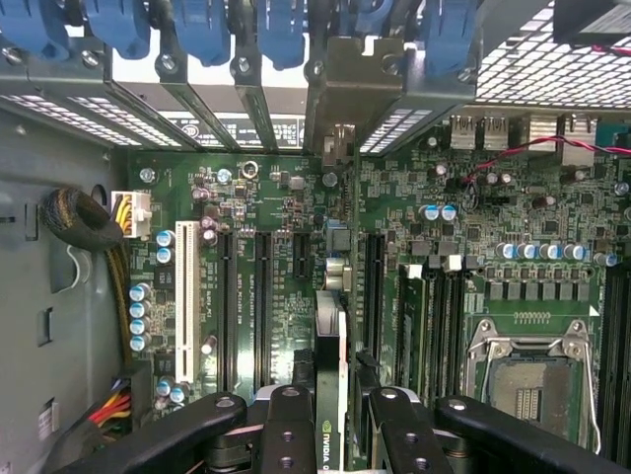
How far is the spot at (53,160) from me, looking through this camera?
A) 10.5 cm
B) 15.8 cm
B
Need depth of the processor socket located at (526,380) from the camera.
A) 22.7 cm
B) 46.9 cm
A
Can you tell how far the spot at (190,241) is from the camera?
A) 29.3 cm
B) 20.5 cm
B
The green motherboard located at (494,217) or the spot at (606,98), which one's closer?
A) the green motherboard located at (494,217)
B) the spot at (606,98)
B
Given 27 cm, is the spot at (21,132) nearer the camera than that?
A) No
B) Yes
B
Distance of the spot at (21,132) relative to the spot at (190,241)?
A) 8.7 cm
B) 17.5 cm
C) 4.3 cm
A
